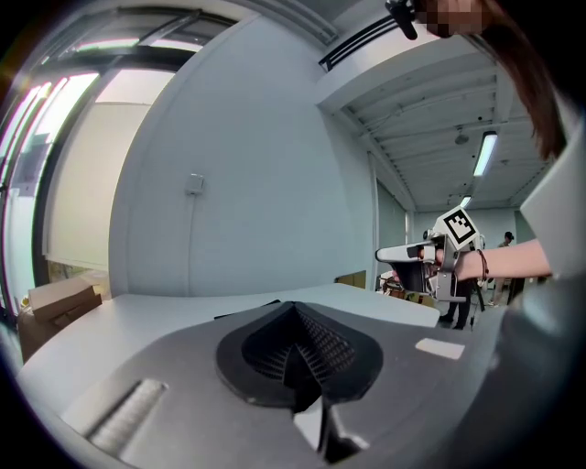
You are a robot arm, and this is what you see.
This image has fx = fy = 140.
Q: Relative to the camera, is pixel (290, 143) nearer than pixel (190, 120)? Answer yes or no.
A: no
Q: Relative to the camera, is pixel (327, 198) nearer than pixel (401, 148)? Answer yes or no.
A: yes
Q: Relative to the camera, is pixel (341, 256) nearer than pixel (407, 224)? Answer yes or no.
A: yes
